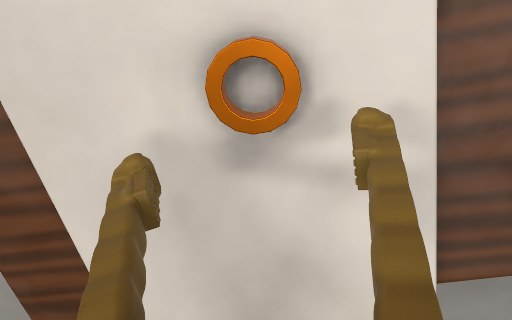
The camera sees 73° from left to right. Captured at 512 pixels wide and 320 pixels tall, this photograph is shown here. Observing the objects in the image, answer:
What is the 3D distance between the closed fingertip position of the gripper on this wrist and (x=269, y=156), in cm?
6.4

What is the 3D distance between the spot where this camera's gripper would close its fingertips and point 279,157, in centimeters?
6.5

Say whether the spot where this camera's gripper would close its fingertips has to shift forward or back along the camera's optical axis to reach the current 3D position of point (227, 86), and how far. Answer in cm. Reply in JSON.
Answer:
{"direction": "forward", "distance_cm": 4.5}

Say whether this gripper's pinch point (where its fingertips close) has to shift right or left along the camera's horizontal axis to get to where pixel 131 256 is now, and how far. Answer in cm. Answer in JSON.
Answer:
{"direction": "left", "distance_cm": 3.5}

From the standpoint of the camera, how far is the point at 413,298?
0.068 metres

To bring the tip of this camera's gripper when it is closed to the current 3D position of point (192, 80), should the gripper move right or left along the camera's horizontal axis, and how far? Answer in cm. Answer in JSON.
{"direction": "left", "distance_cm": 3.8}

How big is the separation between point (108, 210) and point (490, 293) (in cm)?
185.0

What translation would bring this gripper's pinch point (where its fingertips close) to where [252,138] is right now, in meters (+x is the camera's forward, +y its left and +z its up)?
(0.058, 0.001, 0.011)

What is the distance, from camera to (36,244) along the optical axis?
0.297 metres

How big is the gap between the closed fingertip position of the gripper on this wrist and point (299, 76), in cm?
5.8

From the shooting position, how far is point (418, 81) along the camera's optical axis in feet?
0.689

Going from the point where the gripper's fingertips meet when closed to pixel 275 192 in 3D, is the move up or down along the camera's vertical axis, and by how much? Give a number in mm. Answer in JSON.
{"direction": "down", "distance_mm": 26}

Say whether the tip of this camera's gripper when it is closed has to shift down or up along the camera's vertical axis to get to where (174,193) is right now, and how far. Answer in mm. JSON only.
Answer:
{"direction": "down", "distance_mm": 28}

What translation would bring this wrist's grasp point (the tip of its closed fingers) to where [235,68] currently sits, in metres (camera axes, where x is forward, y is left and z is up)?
(0.040, 0.011, 0.053)

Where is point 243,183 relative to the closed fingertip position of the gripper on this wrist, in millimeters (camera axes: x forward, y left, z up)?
(73, 7, -20)

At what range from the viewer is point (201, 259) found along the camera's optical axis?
0.911 ft

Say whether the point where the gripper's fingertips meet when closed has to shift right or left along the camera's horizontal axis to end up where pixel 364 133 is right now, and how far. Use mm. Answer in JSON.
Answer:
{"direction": "right", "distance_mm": 47}

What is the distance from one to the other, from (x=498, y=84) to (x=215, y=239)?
219 mm

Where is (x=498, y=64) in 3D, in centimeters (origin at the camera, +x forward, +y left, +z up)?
(21.4, -14.9, 5.9)

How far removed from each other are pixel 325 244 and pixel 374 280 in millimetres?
190
